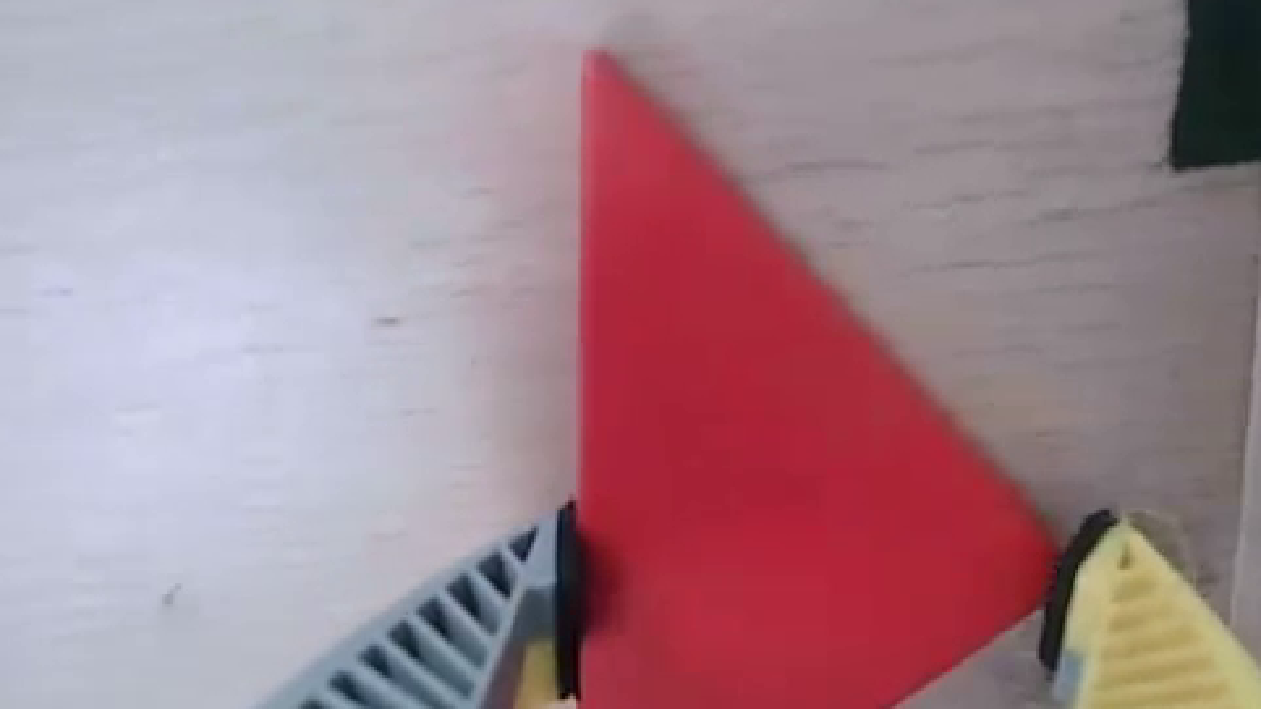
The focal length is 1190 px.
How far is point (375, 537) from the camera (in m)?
0.12
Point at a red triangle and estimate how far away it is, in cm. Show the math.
Pixel: (739, 545)
Edge pixels: (576, 483), (1016, 487)
Size in pixels = sqrt((1016 - 576)^2 + (487 - 483)^2) = 440 px
Physical size ≈ 4.4 cm
Depth = focal length * physical size / size in pixels = 1190 * 4.4 / 440 = 11.9 cm
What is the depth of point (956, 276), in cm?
11.0
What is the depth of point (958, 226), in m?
0.11
